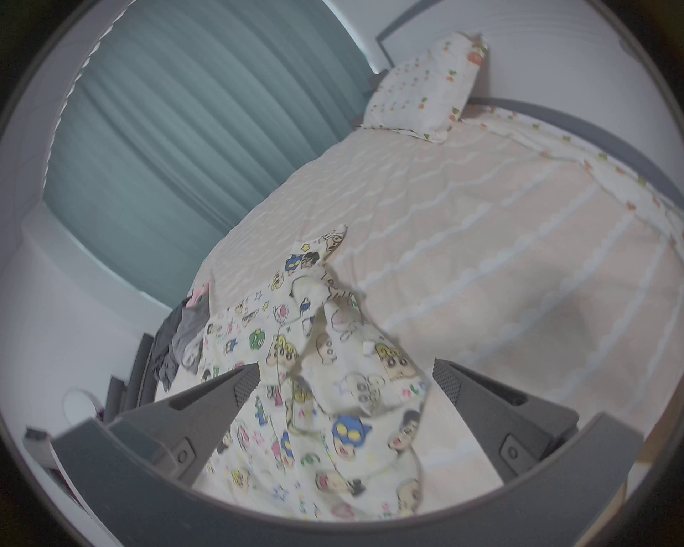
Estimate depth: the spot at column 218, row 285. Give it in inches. Approximately 28.5 inches.
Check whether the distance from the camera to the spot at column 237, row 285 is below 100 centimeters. Yes.
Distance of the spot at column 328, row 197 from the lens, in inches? Approximately 21.2 inches.
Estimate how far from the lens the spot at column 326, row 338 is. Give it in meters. Approximately 0.251 meters.
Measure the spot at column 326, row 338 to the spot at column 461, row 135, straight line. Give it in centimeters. Approximately 57.7 centimeters.
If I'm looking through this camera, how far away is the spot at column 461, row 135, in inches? Approximately 14.2 inches.
